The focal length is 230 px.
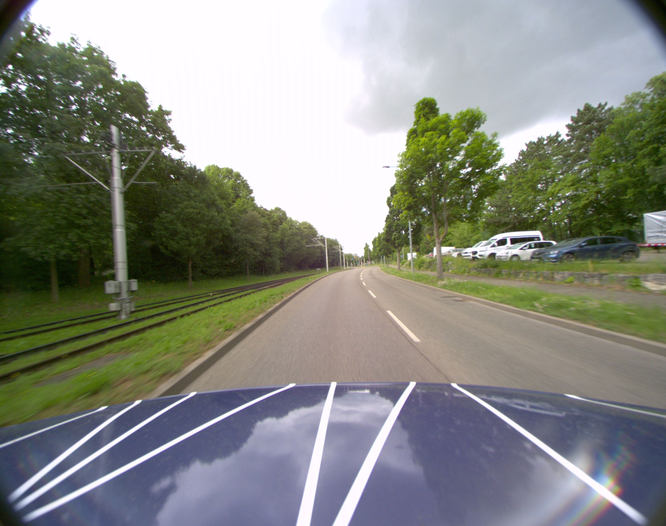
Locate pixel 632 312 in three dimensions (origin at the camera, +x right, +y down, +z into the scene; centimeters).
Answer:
(702, 110, 550)

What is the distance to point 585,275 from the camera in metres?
9.43

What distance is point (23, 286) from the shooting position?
15.6m

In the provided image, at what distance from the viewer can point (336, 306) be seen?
9.57 m

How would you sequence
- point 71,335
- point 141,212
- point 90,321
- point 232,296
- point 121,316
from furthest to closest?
point 141,212 > point 232,296 > point 90,321 > point 121,316 > point 71,335

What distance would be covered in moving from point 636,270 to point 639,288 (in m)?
1.27

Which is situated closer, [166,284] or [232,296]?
[232,296]

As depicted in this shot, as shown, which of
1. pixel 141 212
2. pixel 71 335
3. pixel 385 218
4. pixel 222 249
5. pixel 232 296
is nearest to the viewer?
pixel 71 335

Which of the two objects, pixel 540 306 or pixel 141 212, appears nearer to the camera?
pixel 540 306

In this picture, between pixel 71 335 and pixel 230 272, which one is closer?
pixel 71 335

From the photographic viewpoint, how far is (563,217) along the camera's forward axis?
24.9 meters

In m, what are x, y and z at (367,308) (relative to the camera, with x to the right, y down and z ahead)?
(1.23, 1.61, 8.77)

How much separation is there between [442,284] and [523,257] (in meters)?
6.68

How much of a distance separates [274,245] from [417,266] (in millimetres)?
28736

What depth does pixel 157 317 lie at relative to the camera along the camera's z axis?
10.2 metres

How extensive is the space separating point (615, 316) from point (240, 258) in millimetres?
37145

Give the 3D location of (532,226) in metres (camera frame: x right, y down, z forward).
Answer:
(30.10, -5.89, 35.47)

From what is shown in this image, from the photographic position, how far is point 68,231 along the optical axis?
1238cm

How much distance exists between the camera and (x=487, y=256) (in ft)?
60.9

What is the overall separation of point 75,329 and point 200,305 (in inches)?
190

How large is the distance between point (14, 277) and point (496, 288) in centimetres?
2895

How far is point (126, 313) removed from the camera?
32.1 ft

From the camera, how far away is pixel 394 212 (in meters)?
27.3
